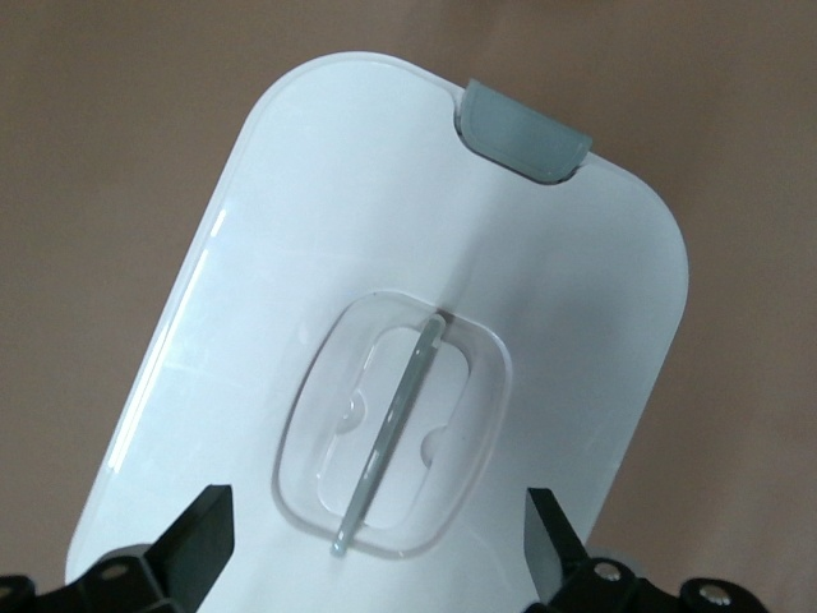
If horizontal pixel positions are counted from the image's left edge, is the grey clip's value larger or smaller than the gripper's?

larger

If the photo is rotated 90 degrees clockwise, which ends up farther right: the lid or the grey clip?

the grey clip

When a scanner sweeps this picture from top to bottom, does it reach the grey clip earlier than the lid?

yes

